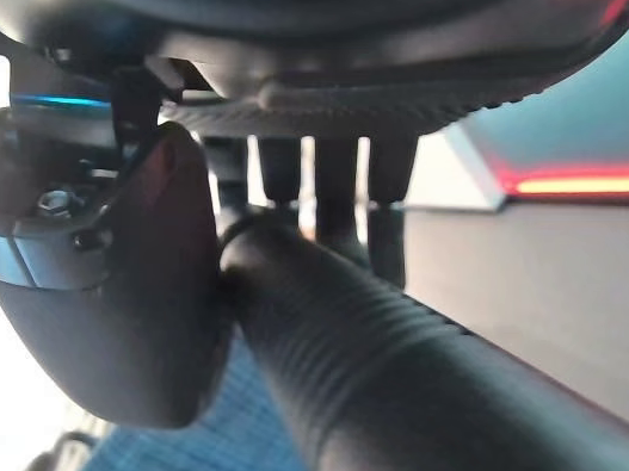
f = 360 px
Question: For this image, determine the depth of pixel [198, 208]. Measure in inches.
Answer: 3.2 inches

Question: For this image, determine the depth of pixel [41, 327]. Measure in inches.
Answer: 2.7 inches

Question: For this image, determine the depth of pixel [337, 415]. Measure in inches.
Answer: 2.3 inches

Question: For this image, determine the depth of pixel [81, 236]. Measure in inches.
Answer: 2.3 inches

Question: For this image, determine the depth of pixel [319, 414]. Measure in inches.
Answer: 2.4 inches

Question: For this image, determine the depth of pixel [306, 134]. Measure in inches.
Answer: 3.8 inches

